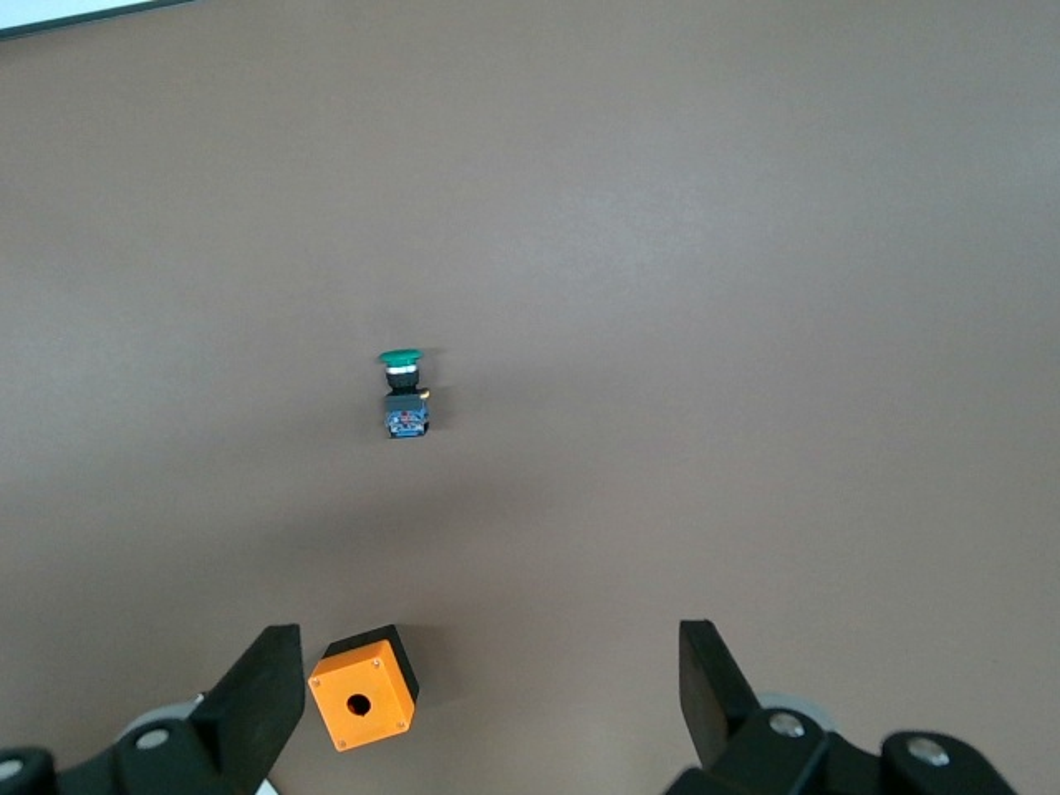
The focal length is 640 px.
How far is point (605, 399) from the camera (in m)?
0.610
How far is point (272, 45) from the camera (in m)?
0.560
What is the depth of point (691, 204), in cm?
58.4
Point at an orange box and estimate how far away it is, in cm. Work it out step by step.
Pixel: (361, 683)
Opposite edges: (347, 638), (380, 737)
Size in pixels = √((380 − 347)² + (737 − 638)²) = 104 px
Physical size ≈ 9.8 cm
Depth = focal length × physical size ÷ size in pixels = 640 × 9.8 ÷ 104 = 60.3 cm
